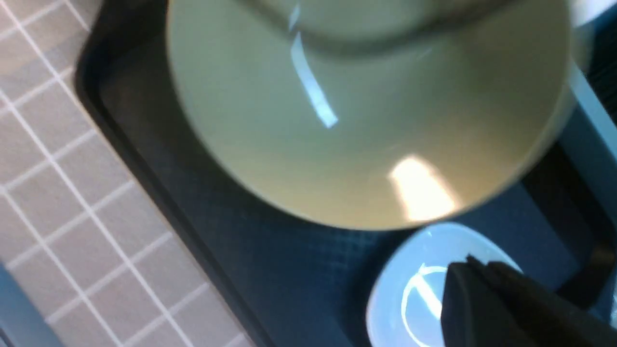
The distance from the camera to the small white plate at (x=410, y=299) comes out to 0.36m.
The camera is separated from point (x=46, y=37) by 0.33m.
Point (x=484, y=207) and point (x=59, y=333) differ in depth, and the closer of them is point (x=59, y=333).
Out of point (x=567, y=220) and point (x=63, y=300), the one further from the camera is point (x=567, y=220).
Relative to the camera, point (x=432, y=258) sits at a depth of 0.36m.
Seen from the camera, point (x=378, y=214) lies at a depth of 0.28m.
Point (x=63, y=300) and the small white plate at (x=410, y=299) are 0.27m apart.
